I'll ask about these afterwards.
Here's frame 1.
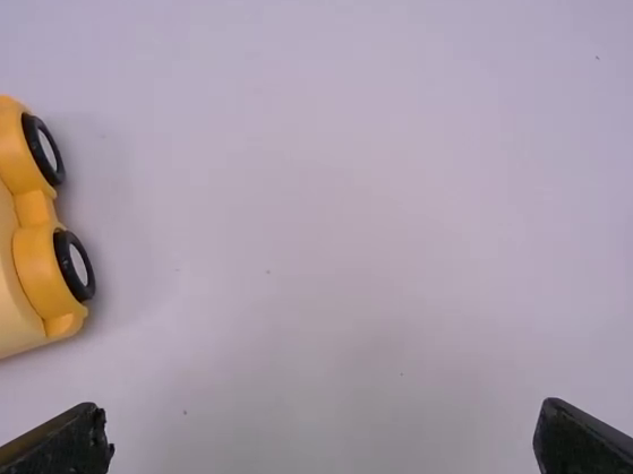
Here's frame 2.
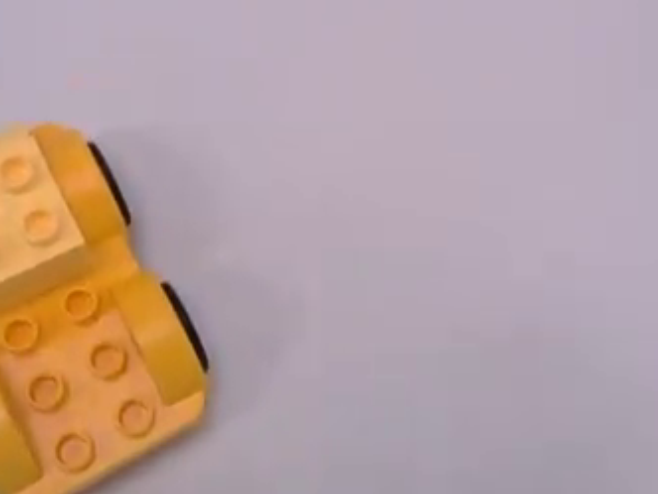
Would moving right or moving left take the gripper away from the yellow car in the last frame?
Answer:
right
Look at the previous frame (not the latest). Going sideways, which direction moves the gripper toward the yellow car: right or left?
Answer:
left
